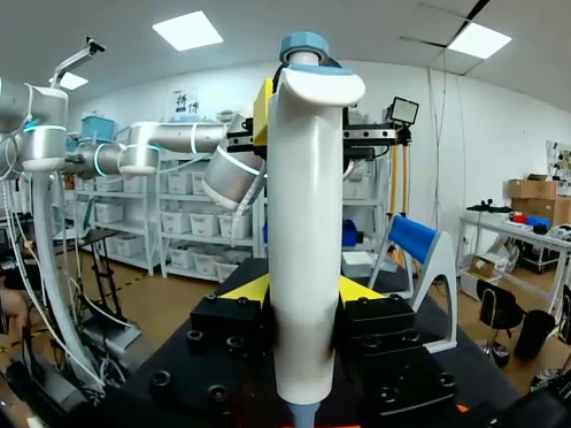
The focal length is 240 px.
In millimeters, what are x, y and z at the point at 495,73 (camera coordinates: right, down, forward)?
(2745, -1773, 1847)

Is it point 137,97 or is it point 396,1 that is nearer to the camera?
point 396,1

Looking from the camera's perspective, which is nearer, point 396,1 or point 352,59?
point 396,1

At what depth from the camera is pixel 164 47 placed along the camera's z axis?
2.060 m

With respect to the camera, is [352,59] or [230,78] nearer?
[352,59]

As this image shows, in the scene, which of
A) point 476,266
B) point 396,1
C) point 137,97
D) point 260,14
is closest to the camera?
point 396,1

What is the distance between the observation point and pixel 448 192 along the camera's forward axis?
2477mm

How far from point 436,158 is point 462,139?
1.665 feet

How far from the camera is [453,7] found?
108.2 centimetres

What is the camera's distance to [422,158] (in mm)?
2474

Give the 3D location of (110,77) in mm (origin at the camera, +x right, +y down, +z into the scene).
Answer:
(-2691, -1908, 2491)

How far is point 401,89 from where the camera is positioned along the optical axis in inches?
94.48

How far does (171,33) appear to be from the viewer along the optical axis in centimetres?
176.1

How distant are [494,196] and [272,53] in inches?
135.98

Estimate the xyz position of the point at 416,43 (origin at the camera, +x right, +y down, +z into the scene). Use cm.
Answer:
(137.2, -178.6, 181.5)

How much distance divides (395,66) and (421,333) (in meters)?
3.017

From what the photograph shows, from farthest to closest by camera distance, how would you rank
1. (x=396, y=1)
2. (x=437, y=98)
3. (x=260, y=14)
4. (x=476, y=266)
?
(x=437, y=98)
(x=476, y=266)
(x=260, y=14)
(x=396, y=1)

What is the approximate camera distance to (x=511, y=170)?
7.476ft

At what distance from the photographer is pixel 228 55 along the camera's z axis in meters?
2.415

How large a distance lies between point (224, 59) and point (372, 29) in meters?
1.789

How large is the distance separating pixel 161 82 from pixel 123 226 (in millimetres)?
2077

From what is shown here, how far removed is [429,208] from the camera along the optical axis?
2.534 m

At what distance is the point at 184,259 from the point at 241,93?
2.061m
